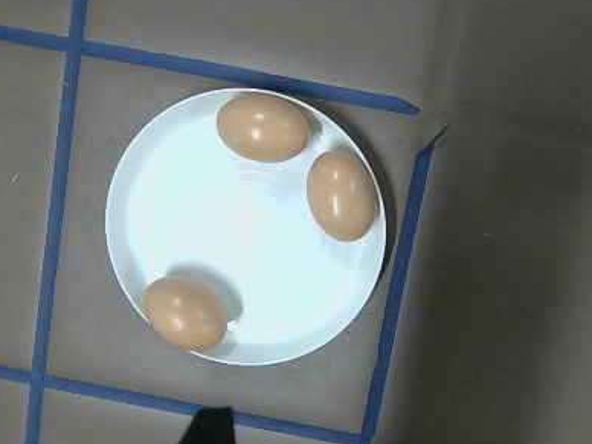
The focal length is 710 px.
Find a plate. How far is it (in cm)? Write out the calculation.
Location: (202, 212)
Opposite edges: (130, 145), (362, 304)
Size in pixels = sqrt((362 - 130)**2 + (304 - 145)**2) = 281 px
Actual size ~ 18.2 cm
Distance from the camera = focal length * actual size / size in pixels = 710 * 18.2 / 281 = 46.0 cm
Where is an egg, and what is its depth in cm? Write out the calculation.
Location: (260, 124)
Opposite edges: (217, 116), (307, 138)
Size in pixels = sqrt((307 - 217)**2 + (138 - 116)**2) = 93 px
Actual size ~ 5.8 cm
Distance from the camera = focal length * actual size / size in pixels = 710 * 5.8 / 93 = 44.3 cm
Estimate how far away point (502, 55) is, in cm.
44.8
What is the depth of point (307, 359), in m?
0.486
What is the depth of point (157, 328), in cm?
45.1
